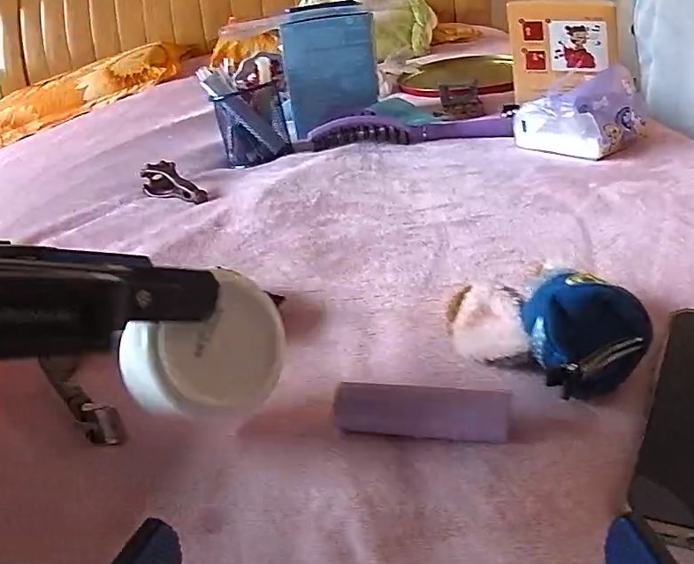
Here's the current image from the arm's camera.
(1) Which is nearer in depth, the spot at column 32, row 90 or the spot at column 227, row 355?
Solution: spot at column 227, row 355
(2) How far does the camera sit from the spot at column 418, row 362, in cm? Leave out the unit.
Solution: 26
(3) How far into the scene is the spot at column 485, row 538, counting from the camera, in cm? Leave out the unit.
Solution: 17
